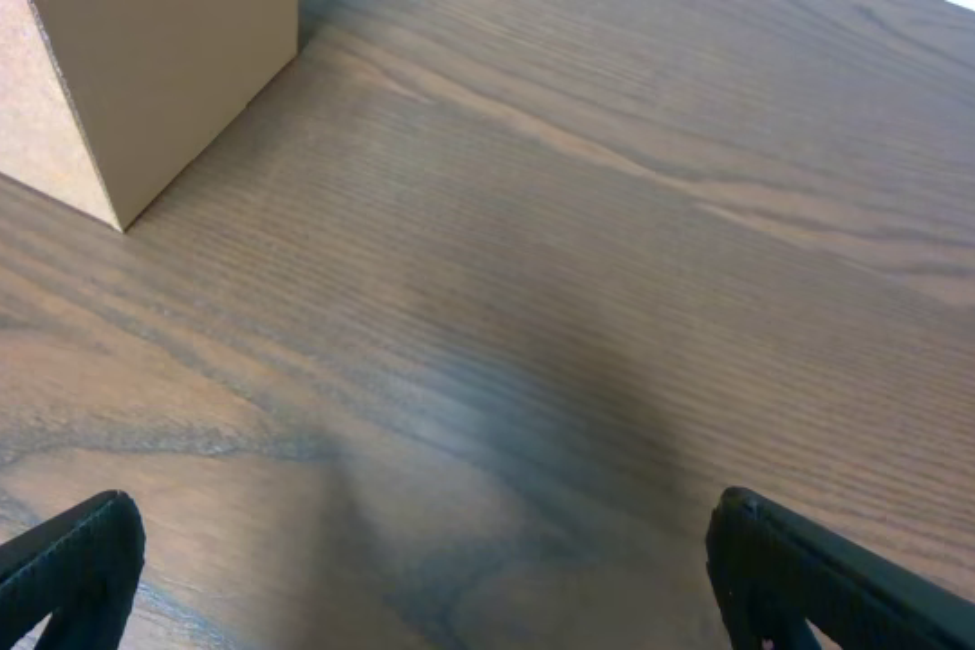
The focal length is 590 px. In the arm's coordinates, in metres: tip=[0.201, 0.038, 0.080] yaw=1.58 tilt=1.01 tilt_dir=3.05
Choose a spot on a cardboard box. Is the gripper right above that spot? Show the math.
Cardboard box: at (76, 91)
Going straight down, the gripper lands at: (366, 610)
Error right in the image ~ -0.100 m
Error up in the image ~ 0.129 m
Image right, in the arm's axes = (cos(yaw), sin(yaw)) = (cos(1.58), sin(1.58)) = (-0.009, 1.000)
Image up, in the arm's axes = (-sin(yaw), cos(yaw)) = (-1.000, -0.009)
Move = error right * image right + error up * image up = -0.100 * (-0.009, 1.000) + 0.129 * (-1.000, -0.009) = (-0.128, -0.101) m
Target = tip + move = (0.201, 0.038) + (-0.128, -0.101) = (0.073, -0.063) m
Distance to move = sqrt((-0.128)**2 + (-0.101)**2) = 0.163 m
Lined up (within 0.02 m)? 0.163 >= 0.02, so no
